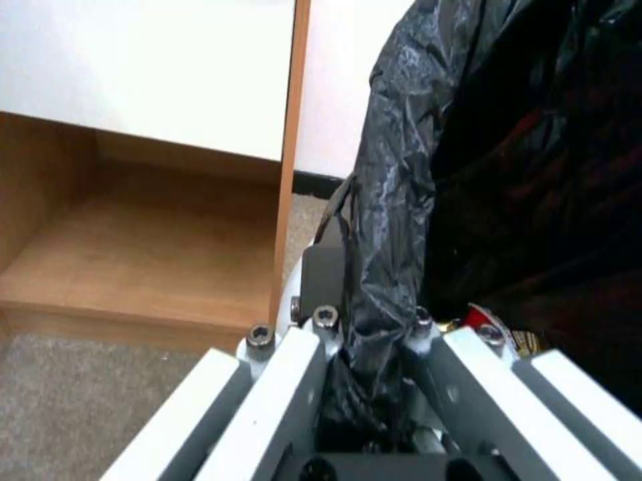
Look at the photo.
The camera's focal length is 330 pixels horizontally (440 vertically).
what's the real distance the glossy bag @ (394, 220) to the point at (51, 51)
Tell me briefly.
Around 13.2 inches.
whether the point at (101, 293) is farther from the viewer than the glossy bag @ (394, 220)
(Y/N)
Y.
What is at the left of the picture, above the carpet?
It is a wooden cabinet or shelf unit with an open compartment and a white panel above it.
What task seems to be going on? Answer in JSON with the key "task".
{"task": "gripping or handling a black plastic bag"}
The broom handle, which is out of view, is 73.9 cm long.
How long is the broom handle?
The broom handle is 73.9 cm long.
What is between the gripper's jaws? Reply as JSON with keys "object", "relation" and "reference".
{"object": "black plastic bag", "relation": "between", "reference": "gripper jaws"}
